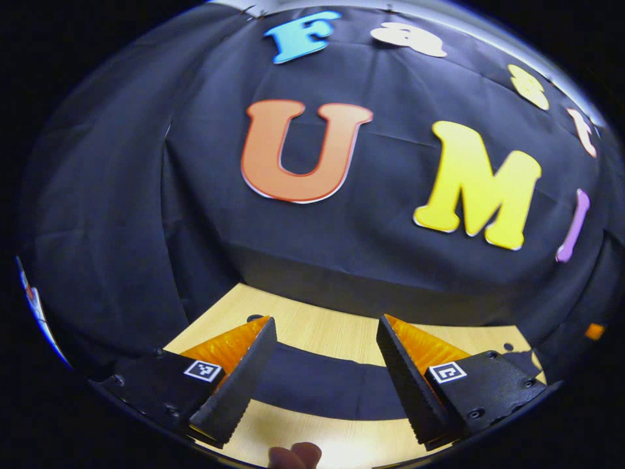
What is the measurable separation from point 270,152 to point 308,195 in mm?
85

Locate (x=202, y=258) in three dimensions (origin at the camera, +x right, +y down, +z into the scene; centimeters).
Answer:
(-20.3, 4.9, 34.4)

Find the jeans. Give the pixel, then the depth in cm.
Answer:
[327,384], 17.1 cm

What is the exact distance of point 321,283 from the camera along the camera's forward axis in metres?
0.294

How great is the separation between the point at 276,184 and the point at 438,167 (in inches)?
8.08

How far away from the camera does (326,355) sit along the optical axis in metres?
0.223

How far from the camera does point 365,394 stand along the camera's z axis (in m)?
0.157

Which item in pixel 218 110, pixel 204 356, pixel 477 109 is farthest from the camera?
pixel 218 110

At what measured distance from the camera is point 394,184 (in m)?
0.227

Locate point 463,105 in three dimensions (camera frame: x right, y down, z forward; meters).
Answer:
(0.194, -0.199, 0.169)

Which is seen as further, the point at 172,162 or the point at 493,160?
the point at 172,162

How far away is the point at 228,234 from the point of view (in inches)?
11.60

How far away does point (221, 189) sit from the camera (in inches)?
10.85

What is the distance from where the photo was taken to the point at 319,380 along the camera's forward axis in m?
0.177

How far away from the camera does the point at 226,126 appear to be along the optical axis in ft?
0.822

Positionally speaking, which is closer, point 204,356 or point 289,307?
point 204,356

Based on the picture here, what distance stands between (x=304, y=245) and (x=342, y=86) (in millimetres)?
255

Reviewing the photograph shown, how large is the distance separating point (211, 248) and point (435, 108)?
417mm
